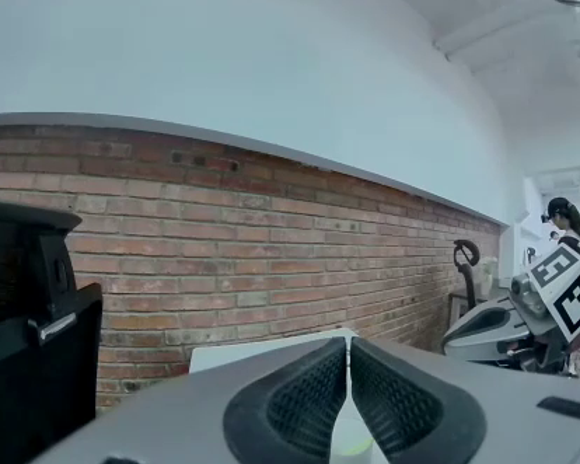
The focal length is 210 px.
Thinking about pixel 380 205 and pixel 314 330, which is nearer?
pixel 314 330

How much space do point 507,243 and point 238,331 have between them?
10.052 ft

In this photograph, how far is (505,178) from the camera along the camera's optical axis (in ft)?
5.471

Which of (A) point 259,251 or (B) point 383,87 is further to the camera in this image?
(B) point 383,87

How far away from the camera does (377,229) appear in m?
1.002

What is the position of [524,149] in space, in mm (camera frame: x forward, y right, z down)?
(1606, 3026, -1157)

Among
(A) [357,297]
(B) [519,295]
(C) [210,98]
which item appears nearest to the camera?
(B) [519,295]

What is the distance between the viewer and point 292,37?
68.3 cm

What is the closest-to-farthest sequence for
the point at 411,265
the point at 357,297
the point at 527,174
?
the point at 357,297 < the point at 411,265 < the point at 527,174

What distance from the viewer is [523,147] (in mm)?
1620

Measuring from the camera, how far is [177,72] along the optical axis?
550 millimetres

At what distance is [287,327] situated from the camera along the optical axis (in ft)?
2.668

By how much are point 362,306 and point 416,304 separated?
47.6cm

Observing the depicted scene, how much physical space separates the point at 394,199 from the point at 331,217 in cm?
44.0

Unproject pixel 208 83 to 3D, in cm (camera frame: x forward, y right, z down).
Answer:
(58.7, -27.5, -45.2)

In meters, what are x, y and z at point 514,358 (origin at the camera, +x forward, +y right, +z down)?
(0.134, 0.248, 0.153)

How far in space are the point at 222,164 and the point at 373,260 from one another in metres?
0.792

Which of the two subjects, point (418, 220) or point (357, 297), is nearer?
point (357, 297)

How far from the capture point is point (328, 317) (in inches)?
34.76

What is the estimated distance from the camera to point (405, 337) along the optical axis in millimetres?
1083

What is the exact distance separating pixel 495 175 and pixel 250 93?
7.869 ft

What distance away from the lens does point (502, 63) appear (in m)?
1.144

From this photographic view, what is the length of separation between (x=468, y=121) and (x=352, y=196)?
148.9cm
